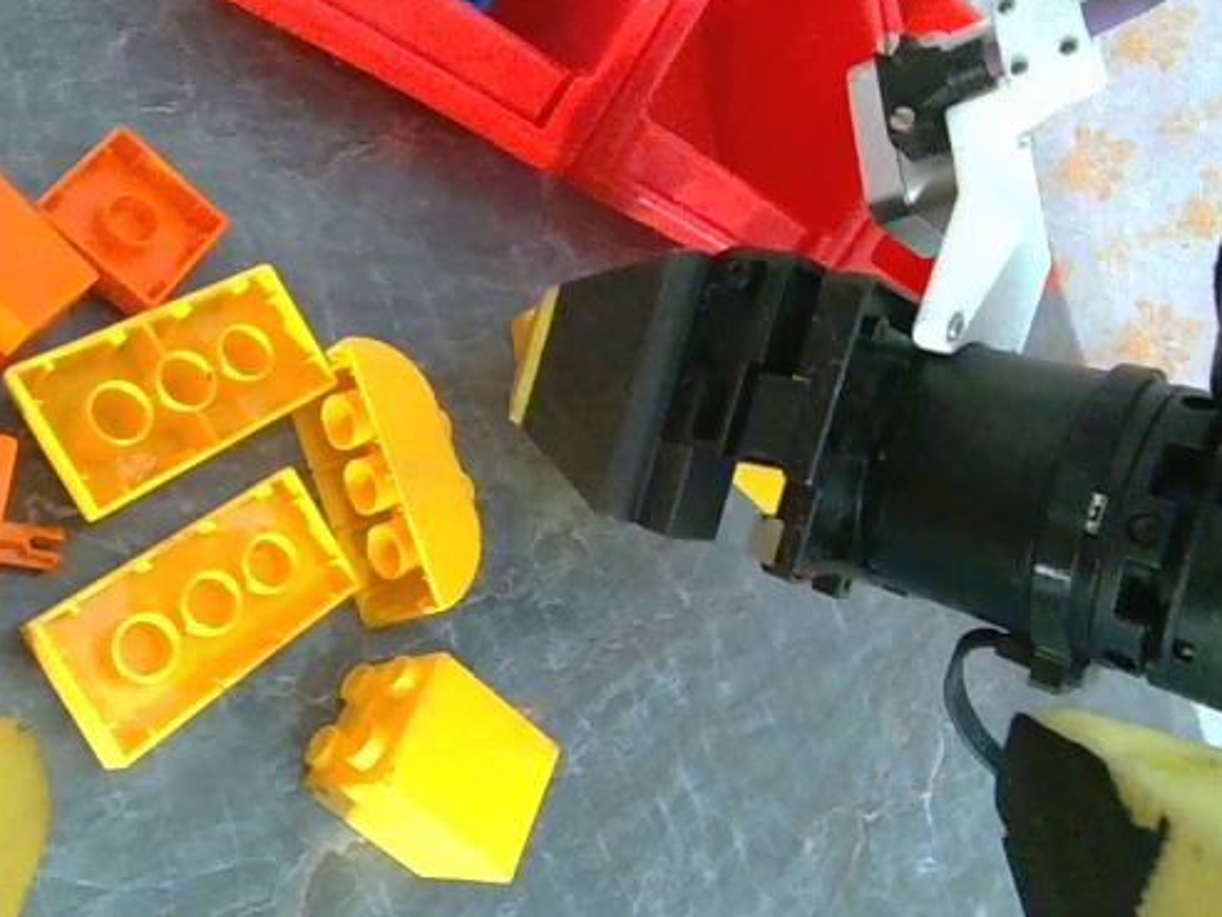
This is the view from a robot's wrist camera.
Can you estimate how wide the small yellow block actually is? about 5.1 cm
